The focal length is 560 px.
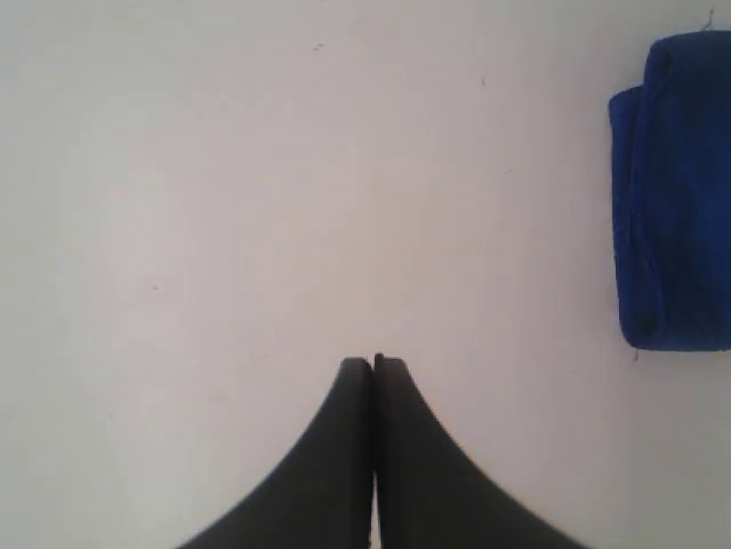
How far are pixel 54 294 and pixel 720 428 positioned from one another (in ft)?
1.251

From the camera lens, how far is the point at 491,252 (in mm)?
315

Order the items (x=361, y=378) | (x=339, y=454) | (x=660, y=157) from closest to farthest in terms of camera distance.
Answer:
(x=339, y=454) < (x=361, y=378) < (x=660, y=157)

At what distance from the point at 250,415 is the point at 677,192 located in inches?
10.25

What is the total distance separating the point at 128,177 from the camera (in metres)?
0.300

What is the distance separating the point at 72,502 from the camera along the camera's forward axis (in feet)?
1.016

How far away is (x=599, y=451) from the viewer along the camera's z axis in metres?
0.326

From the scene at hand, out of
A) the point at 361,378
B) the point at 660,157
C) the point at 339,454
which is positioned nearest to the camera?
the point at 339,454

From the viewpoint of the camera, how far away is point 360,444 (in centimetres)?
8.4

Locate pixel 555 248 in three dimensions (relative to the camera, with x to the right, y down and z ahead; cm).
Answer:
(10.8, 0.0, 31.7)

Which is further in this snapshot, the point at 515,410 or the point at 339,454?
the point at 515,410

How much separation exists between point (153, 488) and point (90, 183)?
0.169 meters

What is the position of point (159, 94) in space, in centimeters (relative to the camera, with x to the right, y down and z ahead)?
(-10.8, -8.2, 29.9)

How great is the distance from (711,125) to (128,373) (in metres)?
0.336

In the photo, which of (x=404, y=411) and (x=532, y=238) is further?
(x=532, y=238)

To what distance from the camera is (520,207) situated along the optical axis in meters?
0.315

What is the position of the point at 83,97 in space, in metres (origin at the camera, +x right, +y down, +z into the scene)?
(-0.146, -0.079, 0.296)

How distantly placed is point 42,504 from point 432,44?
328 millimetres

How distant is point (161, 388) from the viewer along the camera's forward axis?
309 millimetres

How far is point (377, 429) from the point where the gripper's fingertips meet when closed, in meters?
0.029

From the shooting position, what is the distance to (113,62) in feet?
0.972

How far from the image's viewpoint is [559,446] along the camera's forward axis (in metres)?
0.325

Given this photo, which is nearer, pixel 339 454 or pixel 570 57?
pixel 339 454

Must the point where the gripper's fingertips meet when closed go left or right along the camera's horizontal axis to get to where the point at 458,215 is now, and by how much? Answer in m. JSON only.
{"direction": "right", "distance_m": 0.051}

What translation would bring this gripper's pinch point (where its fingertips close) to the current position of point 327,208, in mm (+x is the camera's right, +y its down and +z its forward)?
(-22, -54, 189)

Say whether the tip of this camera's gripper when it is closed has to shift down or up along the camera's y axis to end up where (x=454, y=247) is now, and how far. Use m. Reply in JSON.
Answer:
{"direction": "up", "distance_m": 0.033}

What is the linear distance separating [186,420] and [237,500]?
53mm
